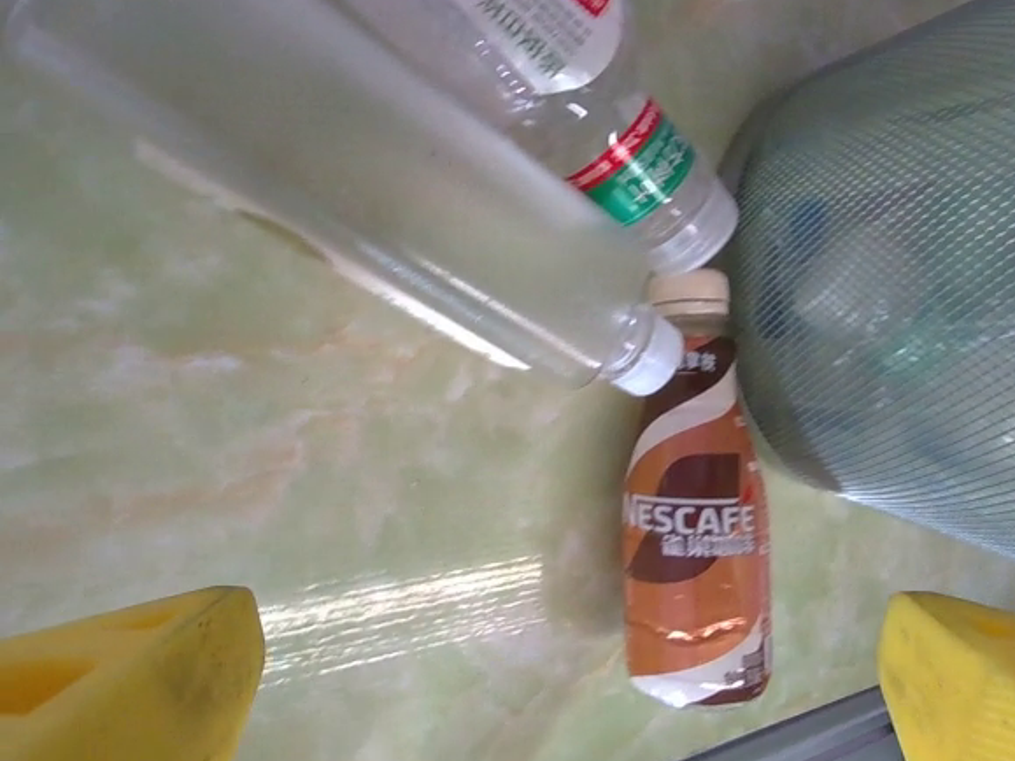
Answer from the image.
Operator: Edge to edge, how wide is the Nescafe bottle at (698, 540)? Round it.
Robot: 5 centimetres.
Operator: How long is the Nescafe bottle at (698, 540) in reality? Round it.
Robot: 14 centimetres.
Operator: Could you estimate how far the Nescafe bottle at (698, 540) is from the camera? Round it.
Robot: 25 centimetres.
